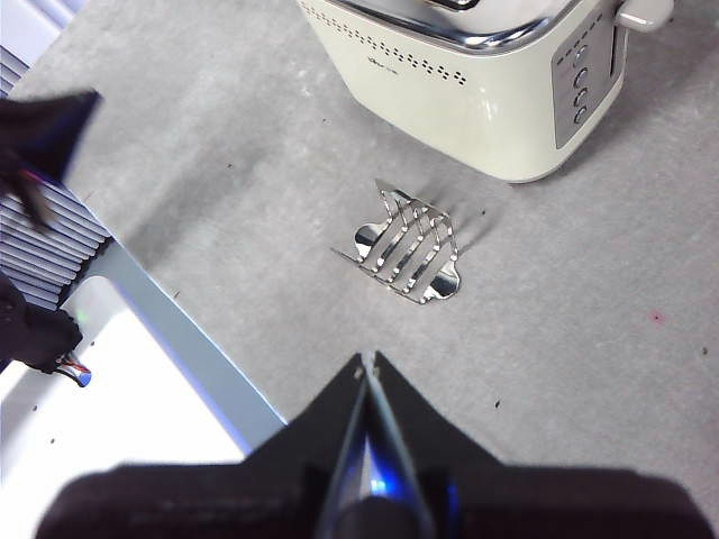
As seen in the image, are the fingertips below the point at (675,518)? No
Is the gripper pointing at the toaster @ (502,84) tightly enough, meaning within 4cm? No
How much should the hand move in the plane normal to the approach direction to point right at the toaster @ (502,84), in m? right by 0.083, up by 0.064
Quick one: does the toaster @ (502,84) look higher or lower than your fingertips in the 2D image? Higher
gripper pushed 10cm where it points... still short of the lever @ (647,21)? Yes
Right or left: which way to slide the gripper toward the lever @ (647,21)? right
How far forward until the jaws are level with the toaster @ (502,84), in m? 0.230
